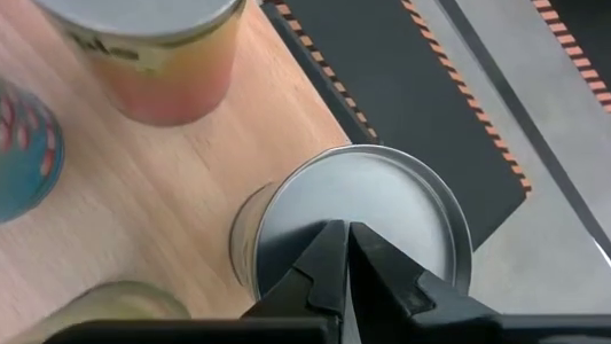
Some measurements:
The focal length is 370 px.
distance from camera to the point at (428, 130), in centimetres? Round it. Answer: 123 cm
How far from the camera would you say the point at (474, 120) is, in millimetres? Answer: 1275 mm
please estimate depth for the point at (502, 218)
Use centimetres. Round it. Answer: 126 cm
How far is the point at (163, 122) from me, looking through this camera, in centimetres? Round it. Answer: 18 cm
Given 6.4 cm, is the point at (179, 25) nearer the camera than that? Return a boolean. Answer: false
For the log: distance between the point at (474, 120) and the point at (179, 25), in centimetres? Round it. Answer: 134 cm
